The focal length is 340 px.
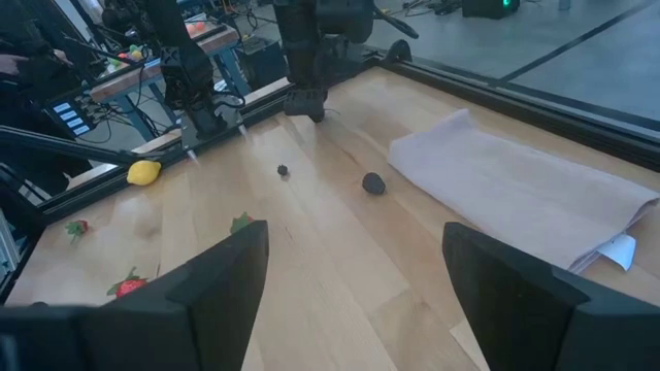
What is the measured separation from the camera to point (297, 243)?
1.235ft

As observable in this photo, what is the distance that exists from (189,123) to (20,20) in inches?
70.41

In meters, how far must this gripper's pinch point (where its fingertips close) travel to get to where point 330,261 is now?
0.239

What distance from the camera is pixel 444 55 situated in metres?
2.818

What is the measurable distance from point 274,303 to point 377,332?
0.349 ft

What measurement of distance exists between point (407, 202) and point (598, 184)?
0.170 meters

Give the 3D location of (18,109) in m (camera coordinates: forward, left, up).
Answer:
(1.533, 1.432, 0.352)

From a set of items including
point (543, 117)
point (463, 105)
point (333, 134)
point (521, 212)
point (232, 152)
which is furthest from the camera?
point (232, 152)

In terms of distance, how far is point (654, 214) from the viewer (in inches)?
10.62

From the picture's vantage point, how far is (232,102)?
2.279 feet

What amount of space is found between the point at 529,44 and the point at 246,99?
2.531 meters

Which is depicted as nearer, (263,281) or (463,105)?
(263,281)

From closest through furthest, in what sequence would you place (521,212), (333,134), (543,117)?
(521,212)
(543,117)
(333,134)

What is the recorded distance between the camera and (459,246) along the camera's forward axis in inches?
3.79

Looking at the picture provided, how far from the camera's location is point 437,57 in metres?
2.827

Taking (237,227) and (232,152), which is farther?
(232,152)

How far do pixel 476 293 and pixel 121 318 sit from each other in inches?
3.19

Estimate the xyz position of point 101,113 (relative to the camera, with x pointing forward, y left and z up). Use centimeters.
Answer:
(183.4, 125.1, 39.8)

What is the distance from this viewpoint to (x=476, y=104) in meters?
0.483

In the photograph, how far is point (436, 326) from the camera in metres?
0.257

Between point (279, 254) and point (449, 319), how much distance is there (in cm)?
18.8

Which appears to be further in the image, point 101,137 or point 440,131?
point 101,137

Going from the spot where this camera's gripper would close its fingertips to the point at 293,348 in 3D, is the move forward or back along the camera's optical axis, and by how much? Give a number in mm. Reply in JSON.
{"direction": "forward", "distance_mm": 170}

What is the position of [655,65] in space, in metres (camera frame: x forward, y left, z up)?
(1.835, -1.806, 0.665)

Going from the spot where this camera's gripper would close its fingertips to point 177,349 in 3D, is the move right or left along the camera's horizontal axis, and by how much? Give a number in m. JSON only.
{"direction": "left", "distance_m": 0.034}

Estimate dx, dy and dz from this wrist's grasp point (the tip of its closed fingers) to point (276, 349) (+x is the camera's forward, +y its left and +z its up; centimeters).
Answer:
(17.4, 5.4, -12.1)

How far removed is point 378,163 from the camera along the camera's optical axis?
44.6 centimetres
